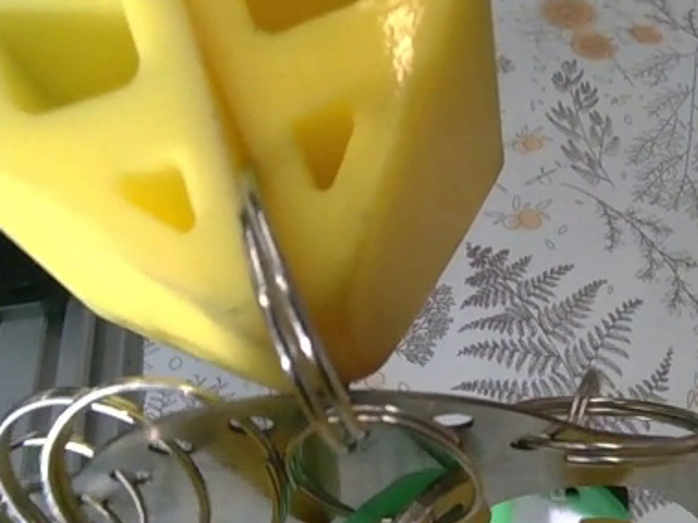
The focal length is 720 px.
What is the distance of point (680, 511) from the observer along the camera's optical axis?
10.52 inches

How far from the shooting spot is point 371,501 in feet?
0.27

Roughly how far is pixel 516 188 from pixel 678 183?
0.293 ft

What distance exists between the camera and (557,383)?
308 millimetres

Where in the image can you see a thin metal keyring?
(288, 325)

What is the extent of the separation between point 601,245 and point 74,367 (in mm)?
257

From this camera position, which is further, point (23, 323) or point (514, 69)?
point (514, 69)

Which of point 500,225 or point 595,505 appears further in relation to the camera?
point 500,225

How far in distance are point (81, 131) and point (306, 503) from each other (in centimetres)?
5.0

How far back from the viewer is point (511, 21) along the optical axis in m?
0.48

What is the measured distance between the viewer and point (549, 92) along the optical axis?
0.43m

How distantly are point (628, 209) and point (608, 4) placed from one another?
194 millimetres

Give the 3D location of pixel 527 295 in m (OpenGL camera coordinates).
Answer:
(0.086, -0.016, -0.339)

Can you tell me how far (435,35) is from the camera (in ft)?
0.18

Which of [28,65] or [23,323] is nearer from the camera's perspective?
[28,65]

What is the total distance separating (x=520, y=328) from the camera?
0.33 metres

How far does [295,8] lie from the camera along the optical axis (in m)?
0.06

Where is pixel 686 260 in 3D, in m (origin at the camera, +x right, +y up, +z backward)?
(0.169, 0.001, -0.341)
